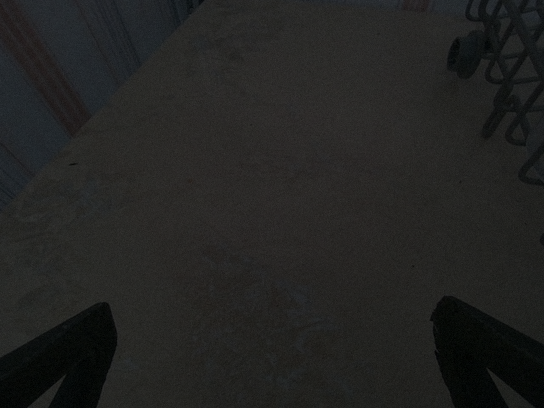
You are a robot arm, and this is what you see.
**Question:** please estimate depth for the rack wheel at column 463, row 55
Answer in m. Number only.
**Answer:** 0.26

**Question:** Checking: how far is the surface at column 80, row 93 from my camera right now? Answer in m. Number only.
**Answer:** 0.34

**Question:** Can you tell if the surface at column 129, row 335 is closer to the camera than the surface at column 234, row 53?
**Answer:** Yes.

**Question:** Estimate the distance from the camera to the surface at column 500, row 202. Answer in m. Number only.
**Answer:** 0.21

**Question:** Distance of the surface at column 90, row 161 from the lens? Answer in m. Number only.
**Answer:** 0.26

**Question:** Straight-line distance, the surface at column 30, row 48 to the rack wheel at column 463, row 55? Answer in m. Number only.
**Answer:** 0.36

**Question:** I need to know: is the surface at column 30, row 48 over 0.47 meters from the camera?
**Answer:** No.

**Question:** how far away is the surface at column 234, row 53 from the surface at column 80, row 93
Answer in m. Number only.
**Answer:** 0.16

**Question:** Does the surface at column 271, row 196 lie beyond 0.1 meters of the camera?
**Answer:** Yes.

